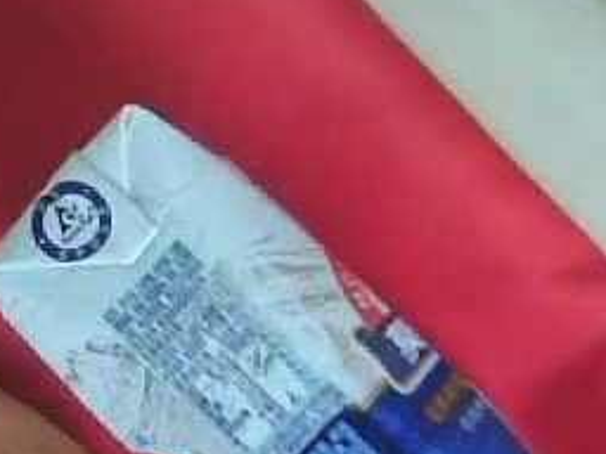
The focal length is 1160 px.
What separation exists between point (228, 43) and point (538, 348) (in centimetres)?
8.9

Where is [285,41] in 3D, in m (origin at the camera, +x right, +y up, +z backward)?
(-0.004, 0.038, -0.242)

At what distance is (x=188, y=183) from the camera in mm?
198

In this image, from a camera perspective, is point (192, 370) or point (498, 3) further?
point (498, 3)

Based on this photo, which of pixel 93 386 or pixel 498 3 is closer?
pixel 93 386

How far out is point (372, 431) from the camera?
190mm

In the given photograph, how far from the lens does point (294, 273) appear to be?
19.6cm

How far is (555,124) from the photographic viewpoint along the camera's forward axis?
247 millimetres

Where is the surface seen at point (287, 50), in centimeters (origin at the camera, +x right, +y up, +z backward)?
(-0.3, 3.6, -24.1)

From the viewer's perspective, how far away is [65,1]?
24.5 cm

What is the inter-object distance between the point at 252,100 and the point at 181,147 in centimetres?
4.4

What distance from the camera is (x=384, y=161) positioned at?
23.8cm

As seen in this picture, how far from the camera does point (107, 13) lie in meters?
0.244

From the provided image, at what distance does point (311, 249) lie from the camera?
0.665ft

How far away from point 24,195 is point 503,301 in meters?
0.100

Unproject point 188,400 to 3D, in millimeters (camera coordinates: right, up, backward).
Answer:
(-19, -29, -193)

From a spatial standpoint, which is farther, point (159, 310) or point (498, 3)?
point (498, 3)

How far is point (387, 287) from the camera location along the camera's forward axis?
235mm

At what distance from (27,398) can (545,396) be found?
0.105 m

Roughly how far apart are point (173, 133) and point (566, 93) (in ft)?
0.299
